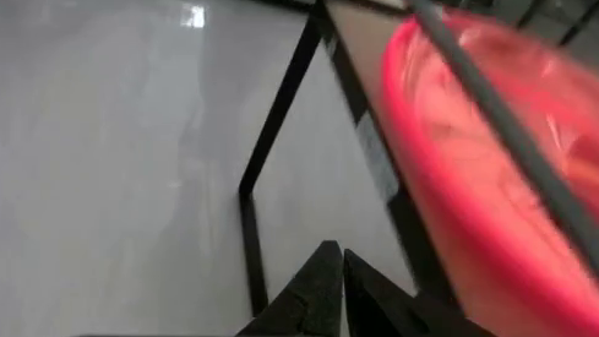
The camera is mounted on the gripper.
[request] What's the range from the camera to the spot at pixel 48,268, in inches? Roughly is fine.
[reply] 8 inches
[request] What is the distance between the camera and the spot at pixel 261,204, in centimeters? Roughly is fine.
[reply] 28 centimeters
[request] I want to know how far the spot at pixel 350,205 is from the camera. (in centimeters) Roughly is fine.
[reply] 30 centimeters
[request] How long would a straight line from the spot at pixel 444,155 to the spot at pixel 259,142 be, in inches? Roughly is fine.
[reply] 6 inches
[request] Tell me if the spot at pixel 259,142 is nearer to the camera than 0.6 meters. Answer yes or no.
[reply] Yes
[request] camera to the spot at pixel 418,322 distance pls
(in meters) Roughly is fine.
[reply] 0.06 meters
